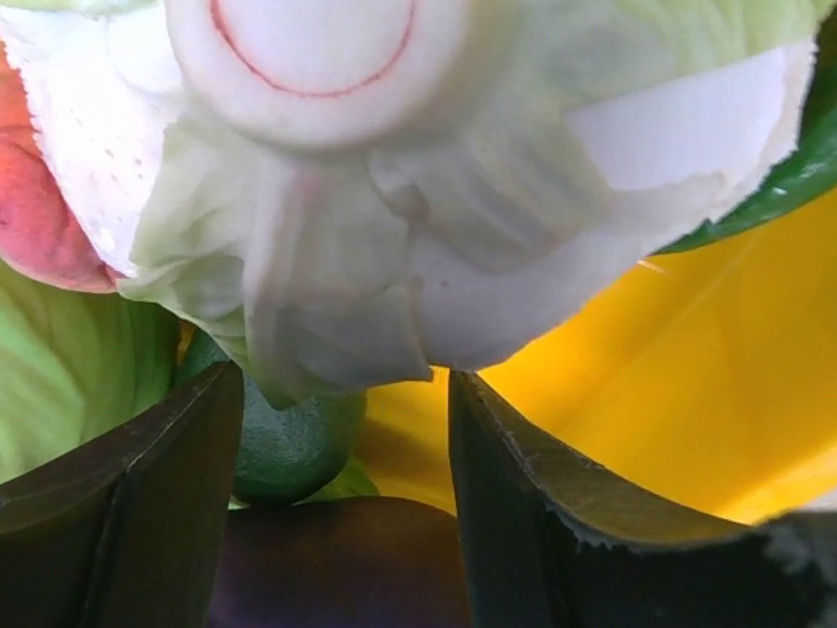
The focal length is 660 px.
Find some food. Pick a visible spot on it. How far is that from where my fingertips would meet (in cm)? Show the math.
Where the fingertips would meet: pixel (344, 375), depth ≈ 14.8 cm
Food: pixel (392, 109), depth ≈ 7.6 cm
Forward = object depth − fingertip depth = 7.6 − 14.8 = -7.2 cm
Right of the fingertips ≈ 0.9 cm
Down from the fingertips ≈ -4.3 cm
Total distance = √(forward² + right² + down²) = √((-7.2)² + 0.9² + (-4.3)²) = 8.4 cm
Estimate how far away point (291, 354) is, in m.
0.112
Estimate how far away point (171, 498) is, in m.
0.091
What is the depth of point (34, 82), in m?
0.098
